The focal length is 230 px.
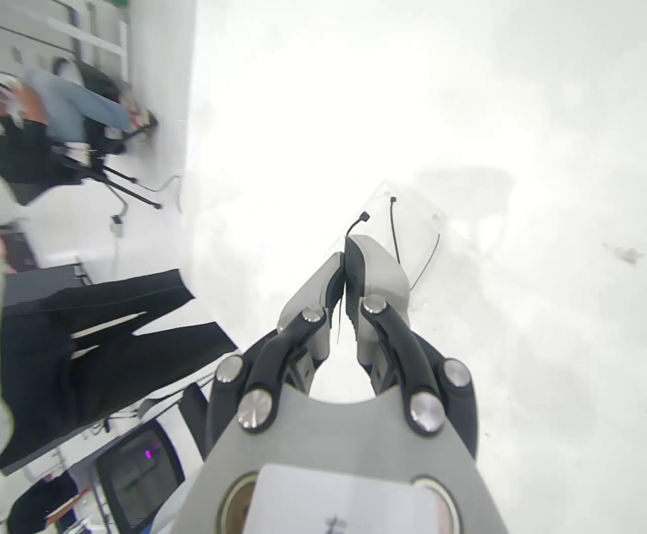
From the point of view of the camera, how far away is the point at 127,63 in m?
1.73

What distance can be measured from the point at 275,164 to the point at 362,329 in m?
0.26

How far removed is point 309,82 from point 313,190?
10.9 centimetres

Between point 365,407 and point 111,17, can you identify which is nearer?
point 365,407

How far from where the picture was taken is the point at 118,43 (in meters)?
1.75

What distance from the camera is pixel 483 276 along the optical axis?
18.5 cm

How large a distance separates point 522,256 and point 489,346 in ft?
0.27

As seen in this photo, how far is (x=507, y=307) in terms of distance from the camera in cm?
18.0

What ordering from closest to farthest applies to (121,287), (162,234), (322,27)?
(322,27), (121,287), (162,234)

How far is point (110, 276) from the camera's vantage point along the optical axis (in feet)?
9.80

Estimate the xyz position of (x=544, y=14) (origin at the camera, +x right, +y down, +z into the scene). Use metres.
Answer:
(0.126, -0.146, 0.139)

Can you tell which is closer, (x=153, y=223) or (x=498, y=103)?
(x=498, y=103)

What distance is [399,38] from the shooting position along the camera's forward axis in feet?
0.60

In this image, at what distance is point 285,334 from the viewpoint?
7.8 cm

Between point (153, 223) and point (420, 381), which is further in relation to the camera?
point (153, 223)

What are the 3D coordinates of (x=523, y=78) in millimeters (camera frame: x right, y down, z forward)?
(120, -114, 150)

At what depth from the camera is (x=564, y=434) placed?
176mm

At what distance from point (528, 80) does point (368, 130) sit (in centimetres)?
11.7

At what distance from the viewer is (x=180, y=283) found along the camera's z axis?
828 millimetres

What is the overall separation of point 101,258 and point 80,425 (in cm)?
362.2

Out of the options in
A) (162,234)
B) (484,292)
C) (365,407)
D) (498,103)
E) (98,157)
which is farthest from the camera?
(162,234)

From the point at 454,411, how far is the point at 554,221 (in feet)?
0.54

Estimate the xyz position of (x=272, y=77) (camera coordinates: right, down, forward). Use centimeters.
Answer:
(-8.1, -19.8, 25.8)
